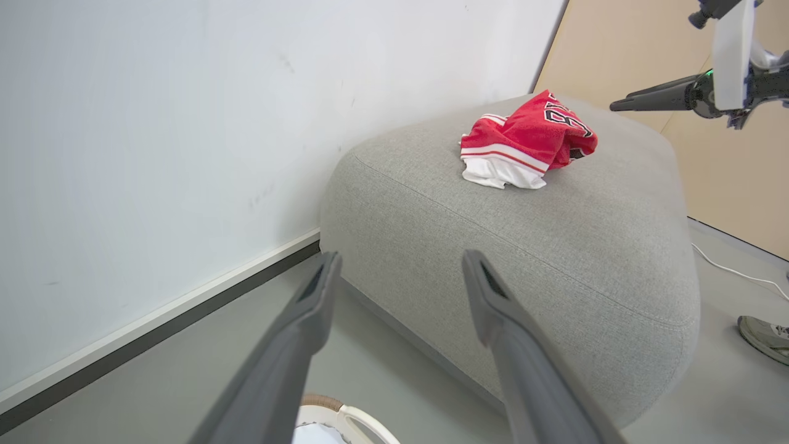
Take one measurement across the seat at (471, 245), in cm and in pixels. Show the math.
Real size ≈ 55.7 cm
Edges: (319, 225), (696, 276)
Apparent size = √((696 - 319)² + (276 - 225)²) = 380 px
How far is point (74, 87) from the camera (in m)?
0.288
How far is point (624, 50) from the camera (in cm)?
111.4
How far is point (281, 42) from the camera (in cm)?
43.8
